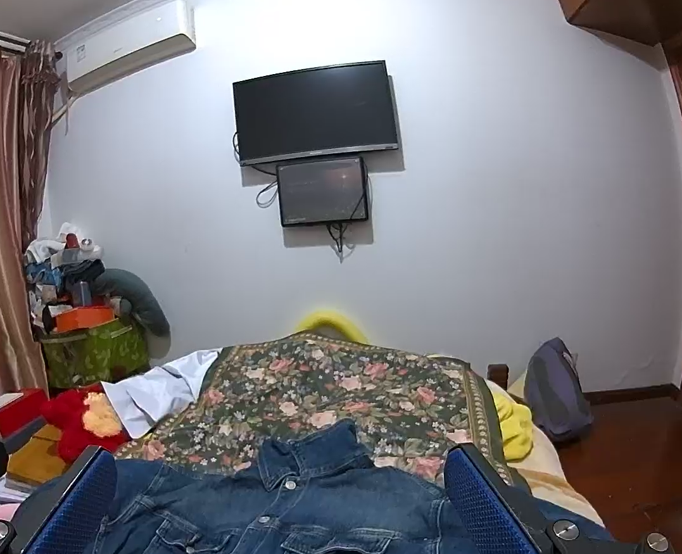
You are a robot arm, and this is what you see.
[INFO] bag pixel: x=558, y=392
[INFO] the spot at x=476, y=83 distance from viewpoint (centimetres): 164
